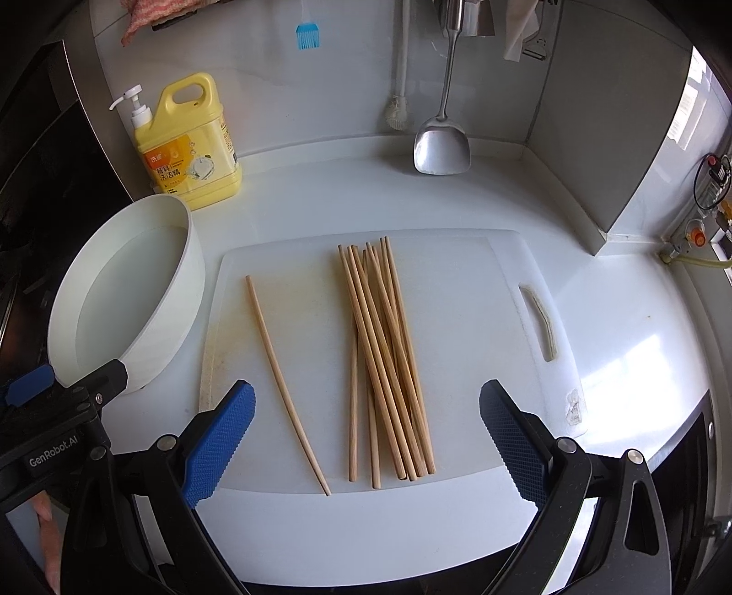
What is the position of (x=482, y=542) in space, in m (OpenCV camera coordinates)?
(0.100, 0.200, 0.168)

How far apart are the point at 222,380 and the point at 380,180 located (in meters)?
0.350

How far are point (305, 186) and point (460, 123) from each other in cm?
29.9

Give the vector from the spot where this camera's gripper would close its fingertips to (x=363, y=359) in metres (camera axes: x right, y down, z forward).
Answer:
(-0.005, 0.005, 0.119)

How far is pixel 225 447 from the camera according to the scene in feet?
0.260

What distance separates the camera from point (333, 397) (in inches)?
9.23

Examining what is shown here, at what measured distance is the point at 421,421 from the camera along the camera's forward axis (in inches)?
8.42

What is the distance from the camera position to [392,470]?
20.3cm

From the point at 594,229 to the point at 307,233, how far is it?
0.436 metres

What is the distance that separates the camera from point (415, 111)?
37.2cm

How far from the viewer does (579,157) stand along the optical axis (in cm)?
31.5

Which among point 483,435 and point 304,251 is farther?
point 304,251

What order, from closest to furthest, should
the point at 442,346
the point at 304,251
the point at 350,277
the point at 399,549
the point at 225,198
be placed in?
the point at 399,549 → the point at 442,346 → the point at 350,277 → the point at 304,251 → the point at 225,198

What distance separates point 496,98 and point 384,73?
0.208 m

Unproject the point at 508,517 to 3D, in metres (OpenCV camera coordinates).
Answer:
(0.126, 0.183, 0.177)

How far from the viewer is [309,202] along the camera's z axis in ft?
1.223

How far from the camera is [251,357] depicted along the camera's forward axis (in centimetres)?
25.2

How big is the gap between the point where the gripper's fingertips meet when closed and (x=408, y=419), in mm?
105

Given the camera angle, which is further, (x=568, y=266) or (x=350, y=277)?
(x=568, y=266)

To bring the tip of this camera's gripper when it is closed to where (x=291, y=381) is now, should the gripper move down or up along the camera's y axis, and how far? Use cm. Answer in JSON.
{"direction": "down", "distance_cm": 2.5}

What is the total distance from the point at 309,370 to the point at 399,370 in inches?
3.15

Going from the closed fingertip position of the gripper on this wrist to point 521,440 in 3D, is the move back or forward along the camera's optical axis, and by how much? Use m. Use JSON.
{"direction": "back", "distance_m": 0.058}

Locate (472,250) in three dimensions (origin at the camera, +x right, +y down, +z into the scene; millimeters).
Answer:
(125, -74, 316)

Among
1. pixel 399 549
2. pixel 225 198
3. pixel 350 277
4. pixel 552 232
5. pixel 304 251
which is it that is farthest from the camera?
pixel 225 198

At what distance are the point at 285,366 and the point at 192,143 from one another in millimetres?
330

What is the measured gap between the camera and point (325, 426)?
22.2 cm

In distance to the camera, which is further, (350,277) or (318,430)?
(350,277)
